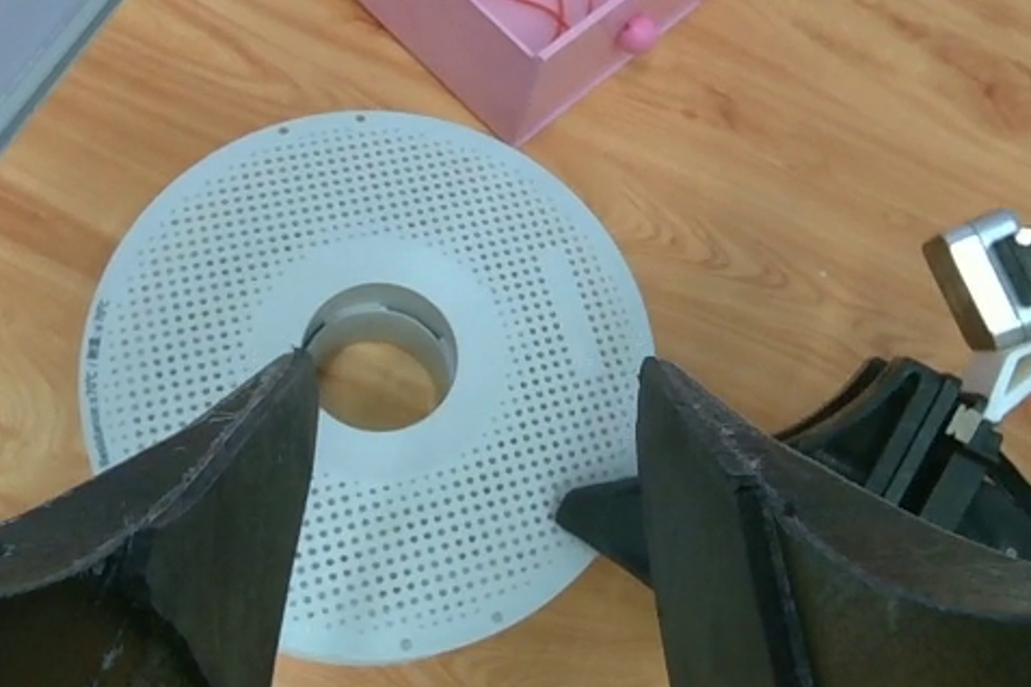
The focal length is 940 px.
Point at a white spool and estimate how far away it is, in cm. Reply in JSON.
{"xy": [362, 225], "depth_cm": 34.5}
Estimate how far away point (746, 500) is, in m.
0.091
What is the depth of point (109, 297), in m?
0.319
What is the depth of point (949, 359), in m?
0.434
